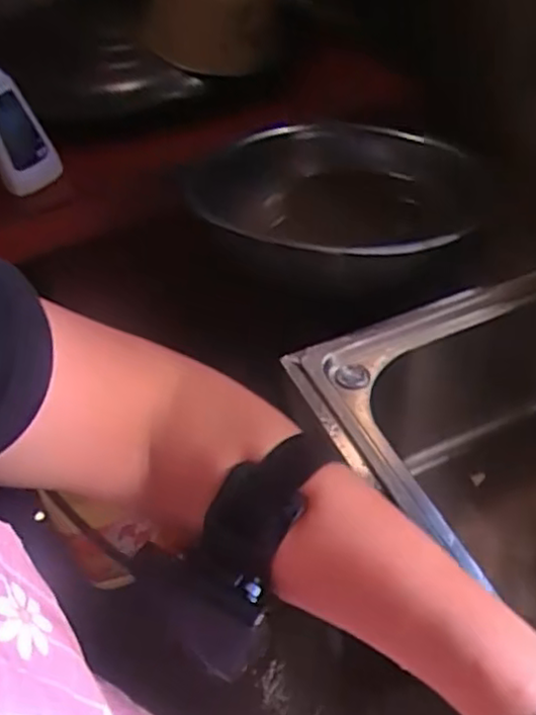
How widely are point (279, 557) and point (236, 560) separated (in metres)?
0.021

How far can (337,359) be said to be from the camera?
778 mm

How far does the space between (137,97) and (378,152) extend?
392 mm

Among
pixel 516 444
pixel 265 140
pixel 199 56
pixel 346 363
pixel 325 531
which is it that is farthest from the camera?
pixel 199 56

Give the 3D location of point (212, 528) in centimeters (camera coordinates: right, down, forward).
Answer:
(-2.4, 7.6, 30.6)

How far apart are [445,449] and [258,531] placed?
641 millimetres

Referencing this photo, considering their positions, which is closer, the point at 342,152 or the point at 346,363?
the point at 346,363

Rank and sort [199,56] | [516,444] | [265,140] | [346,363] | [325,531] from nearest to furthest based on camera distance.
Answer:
[325,531] < [346,363] < [516,444] < [265,140] < [199,56]

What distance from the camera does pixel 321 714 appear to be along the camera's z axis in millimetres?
1223

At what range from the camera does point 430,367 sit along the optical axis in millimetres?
817

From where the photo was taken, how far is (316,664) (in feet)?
4.106

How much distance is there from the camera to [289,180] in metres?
1.072

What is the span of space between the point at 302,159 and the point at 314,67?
1.198 feet

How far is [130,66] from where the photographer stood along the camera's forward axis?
1.178 meters

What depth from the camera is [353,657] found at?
122.8cm

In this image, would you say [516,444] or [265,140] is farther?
[265,140]

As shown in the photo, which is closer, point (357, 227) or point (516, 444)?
point (516, 444)

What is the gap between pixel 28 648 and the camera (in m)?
0.205

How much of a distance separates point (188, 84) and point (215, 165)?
0.210m

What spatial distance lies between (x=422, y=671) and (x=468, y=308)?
60.7 cm

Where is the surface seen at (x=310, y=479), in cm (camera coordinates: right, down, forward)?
(1.9, 5.3, 29.8)

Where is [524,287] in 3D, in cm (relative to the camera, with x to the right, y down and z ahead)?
(30.6, -8.3, 83.2)

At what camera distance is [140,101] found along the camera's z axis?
116.3cm
